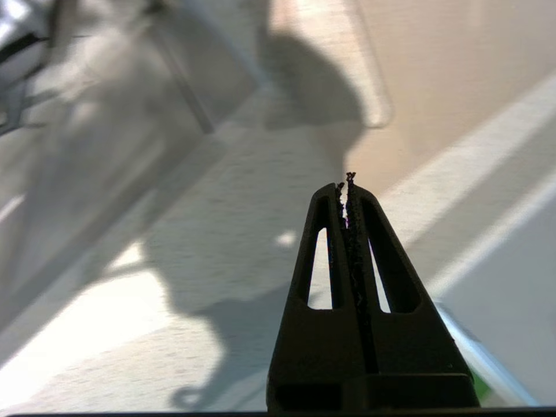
<question>Where along the depth axis is the spot at pixel x=452, y=109, counting from the camera?</question>
<answer>23.7 cm</answer>
<question>Where along the depth axis is the beige sheet seen at x=439, y=75, counting from the camera?</question>
<answer>22.8 cm</answer>
<question>Where along the depth axis is the spot at pixel x=527, y=94, counting from the camera?</question>
<answer>24.2 cm</answer>
<question>Where along the depth axis is the spot at pixel x=545, y=103, counting from the camera?</question>
<answer>24.3 cm</answer>
<question>Where along the depth axis is the spot at pixel x=421, y=26, counting from the camera?</question>
<answer>22.2 cm</answer>
<question>Where along the depth axis is the spot at pixel x=458, y=243, counting from the camera?</question>
<answer>24.4 cm</answer>
<question>So how far away from us is the spot at pixel x=447, y=185 in this picture?</question>
<answer>24.4 cm</answer>
